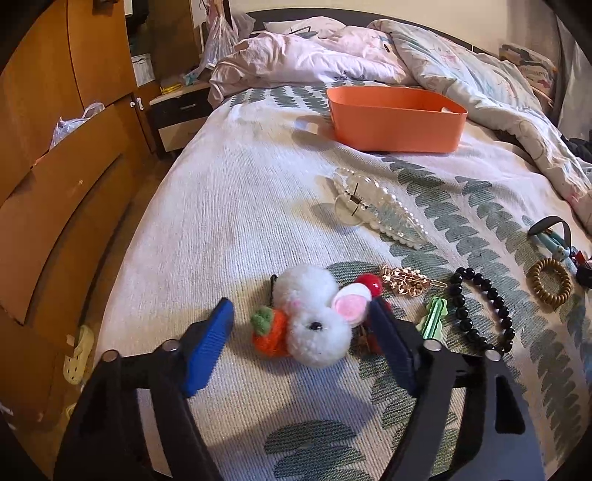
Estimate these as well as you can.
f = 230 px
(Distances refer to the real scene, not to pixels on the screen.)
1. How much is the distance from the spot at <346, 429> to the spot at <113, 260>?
Around 0.981 meters
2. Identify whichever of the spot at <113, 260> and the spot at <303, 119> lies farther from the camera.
The spot at <113, 260>
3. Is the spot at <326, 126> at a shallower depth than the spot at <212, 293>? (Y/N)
N
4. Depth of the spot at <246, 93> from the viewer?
Around 0.597 meters
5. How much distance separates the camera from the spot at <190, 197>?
Around 0.225 meters
